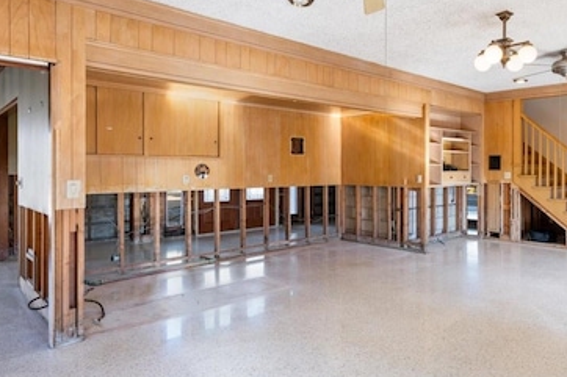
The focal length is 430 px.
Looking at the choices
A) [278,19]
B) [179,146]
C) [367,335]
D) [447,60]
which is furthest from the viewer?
[179,146]

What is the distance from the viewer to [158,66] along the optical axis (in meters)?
3.96

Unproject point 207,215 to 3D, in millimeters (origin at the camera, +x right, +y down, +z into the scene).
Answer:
(-1391, 513, 8993)

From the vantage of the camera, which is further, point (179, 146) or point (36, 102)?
point (179, 146)

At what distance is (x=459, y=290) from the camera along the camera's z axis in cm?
445

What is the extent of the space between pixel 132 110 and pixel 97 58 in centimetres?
241

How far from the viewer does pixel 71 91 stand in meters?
3.59

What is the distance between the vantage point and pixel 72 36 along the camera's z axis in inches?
141

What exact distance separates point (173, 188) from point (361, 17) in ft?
12.1

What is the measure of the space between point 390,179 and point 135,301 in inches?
167

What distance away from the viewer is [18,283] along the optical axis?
5714mm

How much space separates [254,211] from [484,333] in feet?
21.5

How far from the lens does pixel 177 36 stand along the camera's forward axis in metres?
4.06

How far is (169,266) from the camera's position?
20.7 ft

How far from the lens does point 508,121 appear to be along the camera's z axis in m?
7.28

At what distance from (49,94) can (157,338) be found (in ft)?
6.70

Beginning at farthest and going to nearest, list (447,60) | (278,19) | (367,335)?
(447,60), (278,19), (367,335)

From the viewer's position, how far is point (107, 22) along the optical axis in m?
3.73

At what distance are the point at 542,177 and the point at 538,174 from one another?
5.1 inches

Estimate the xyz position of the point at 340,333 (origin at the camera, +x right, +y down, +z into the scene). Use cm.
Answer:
(48, 116, 348)

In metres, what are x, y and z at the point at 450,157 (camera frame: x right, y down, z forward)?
(3.18, -0.59, 7.74)

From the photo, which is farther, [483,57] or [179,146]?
[179,146]

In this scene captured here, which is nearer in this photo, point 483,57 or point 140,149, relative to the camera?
point 483,57
